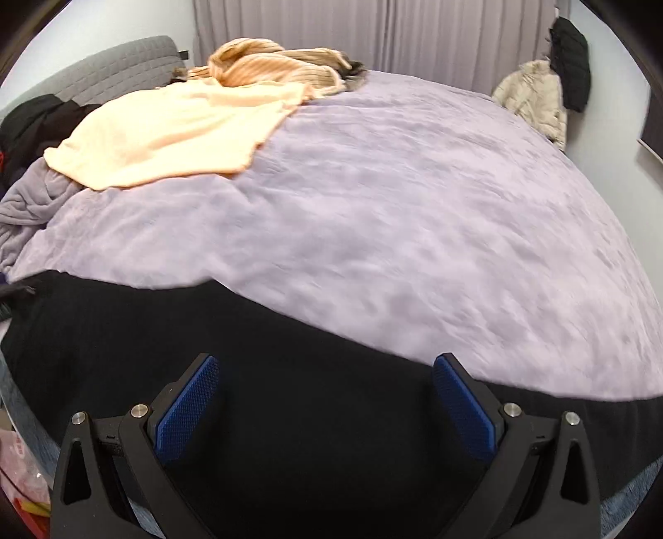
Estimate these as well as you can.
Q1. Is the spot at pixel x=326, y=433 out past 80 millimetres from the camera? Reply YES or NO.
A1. YES

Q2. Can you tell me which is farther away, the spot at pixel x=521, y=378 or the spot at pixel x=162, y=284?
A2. spot at pixel x=162, y=284

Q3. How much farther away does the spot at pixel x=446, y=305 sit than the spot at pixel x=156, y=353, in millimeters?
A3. 38

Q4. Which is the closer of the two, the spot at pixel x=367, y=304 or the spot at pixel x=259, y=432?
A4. spot at pixel x=259, y=432

